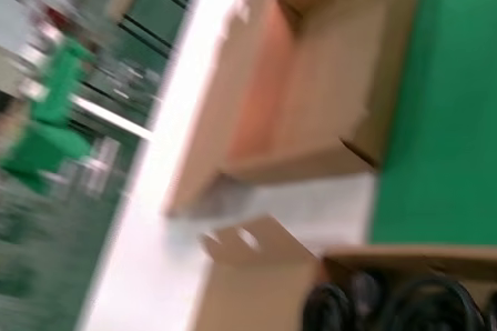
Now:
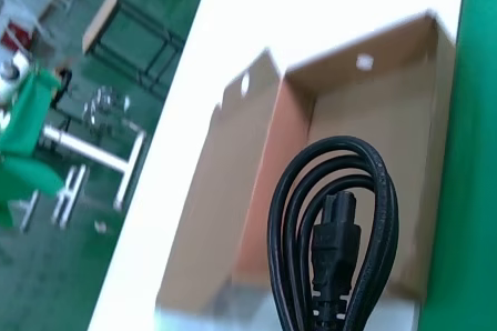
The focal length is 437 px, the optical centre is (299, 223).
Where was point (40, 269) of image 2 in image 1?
[75, 238]
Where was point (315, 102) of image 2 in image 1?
[301, 17]
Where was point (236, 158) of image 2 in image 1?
[232, 71]
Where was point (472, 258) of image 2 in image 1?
[421, 125]
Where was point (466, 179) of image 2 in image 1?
[422, 62]
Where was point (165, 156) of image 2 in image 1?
[178, 92]
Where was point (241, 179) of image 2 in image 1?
[234, 87]
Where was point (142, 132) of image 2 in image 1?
hidden
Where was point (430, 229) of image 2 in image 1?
[388, 105]
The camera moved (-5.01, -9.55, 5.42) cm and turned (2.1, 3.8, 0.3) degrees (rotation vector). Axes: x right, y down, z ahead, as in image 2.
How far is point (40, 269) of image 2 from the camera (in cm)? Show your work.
In image 1: (75, 238)
Lens distortion: small
Without the rotation = (75, 238) rotated by (-2.1, -3.8, -0.3) degrees = (37, 256)
Shift in y = 256 - 269 = -13 px
Pixels from centre = 256 - 223 = 33 px
Depth = (focal length × move down - pixels from centre × move ahead) / shift = (437 × (-9.55) - 33 × 5.42) / (-13) = (-4173.35 - 178.86) / (-13) = -4352.21 / (-13) = 334.8 cm
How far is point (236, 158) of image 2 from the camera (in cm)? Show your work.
In image 1: (232, 71)
Lens distortion: small
Without the rotation = (232, 71) rotated by (-2.1, -3.8, -0.3) degrees = (202, 87)
Shift in y = 87 - 158 = -71 px
Pixels from centre = 87 - 223 = -136 px
Depth = (focal length × move down - pixels from centre × move ahead) / shift = (437 × (-9.55) - (-136) × 5.42) / (-71) = (-4173.35 - (-737.12)) / (-71) = -3436.23 / (-71) = 48.4 cm
